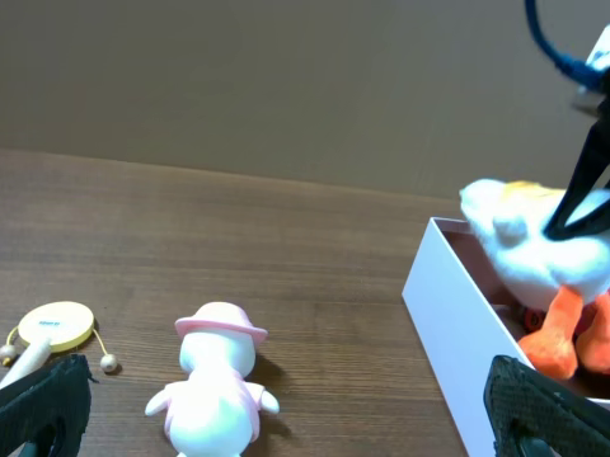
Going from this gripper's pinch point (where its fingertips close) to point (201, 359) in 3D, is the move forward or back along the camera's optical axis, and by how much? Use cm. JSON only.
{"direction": "forward", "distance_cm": 16.9}

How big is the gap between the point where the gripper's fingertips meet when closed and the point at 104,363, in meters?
0.24

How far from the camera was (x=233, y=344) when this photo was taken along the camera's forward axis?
27.1 centimetres

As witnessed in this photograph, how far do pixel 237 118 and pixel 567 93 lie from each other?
0.47 meters

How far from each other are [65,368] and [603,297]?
0.33 m

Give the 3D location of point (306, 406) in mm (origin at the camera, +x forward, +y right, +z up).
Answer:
(290, 1, -126)

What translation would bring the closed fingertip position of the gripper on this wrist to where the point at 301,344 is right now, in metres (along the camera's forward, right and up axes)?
(0.244, 0.001, -0.062)

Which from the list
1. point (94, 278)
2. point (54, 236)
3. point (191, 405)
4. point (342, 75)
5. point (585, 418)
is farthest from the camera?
point (342, 75)

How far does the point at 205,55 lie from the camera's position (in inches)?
20.71

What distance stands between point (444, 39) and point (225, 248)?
0.39m

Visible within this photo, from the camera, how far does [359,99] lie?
1.881 feet

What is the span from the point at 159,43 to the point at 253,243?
0.29 m

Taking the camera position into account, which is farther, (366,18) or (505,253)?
(366,18)

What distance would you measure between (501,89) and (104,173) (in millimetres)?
557

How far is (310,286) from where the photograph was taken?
41.0 cm

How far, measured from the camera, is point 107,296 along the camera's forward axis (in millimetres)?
348

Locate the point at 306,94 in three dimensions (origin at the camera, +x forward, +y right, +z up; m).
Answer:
(0.564, 0.002, 0.183)

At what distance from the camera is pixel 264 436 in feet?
0.87

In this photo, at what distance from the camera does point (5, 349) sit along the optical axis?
10.89 inches

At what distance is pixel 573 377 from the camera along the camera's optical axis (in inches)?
13.95

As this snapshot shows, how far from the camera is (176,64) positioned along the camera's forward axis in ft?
1.73

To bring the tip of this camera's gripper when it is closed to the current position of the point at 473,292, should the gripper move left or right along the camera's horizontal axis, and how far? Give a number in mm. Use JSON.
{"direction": "right", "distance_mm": 119}

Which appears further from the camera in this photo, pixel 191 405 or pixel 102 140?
pixel 102 140

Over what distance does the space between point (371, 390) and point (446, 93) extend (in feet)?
1.43

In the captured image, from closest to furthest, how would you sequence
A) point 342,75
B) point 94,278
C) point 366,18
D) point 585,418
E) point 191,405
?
point 585,418, point 191,405, point 94,278, point 366,18, point 342,75

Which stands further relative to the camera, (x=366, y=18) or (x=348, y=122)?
(x=348, y=122)

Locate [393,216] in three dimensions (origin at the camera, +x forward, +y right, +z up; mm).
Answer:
(576, 122, 17)
